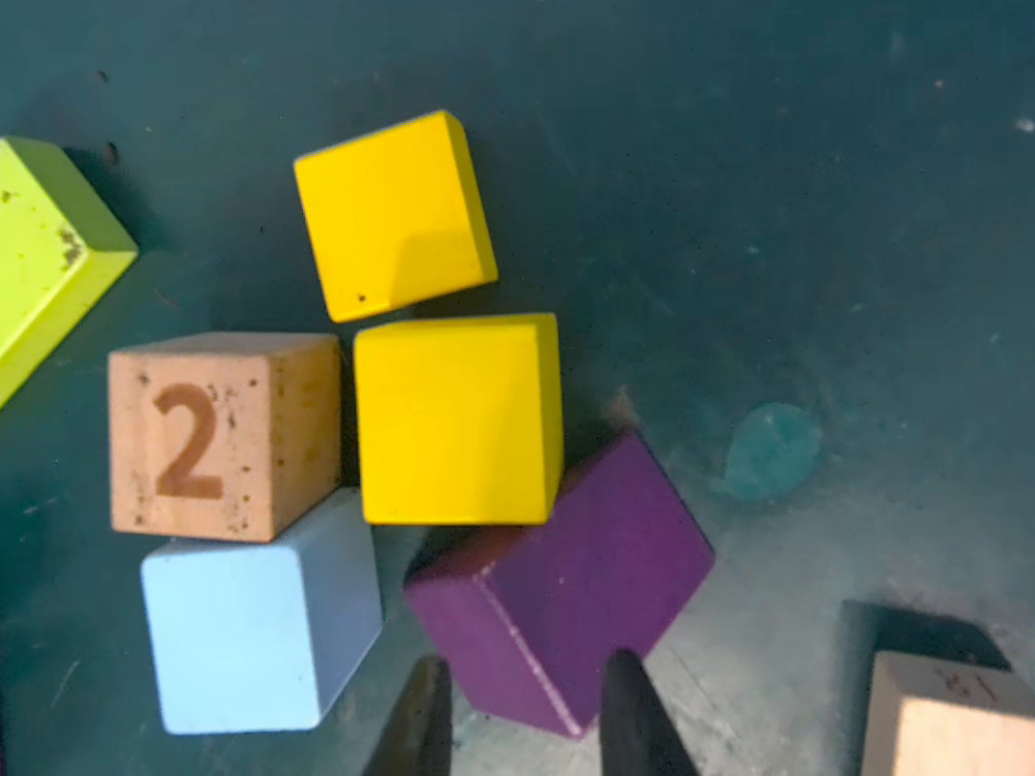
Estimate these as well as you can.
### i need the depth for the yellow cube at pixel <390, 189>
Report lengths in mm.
123

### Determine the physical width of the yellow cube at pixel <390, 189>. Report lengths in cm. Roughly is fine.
3

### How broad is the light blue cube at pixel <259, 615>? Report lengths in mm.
40

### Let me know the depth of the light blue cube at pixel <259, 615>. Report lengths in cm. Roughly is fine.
12

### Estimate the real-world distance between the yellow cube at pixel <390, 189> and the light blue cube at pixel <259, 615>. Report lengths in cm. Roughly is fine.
7

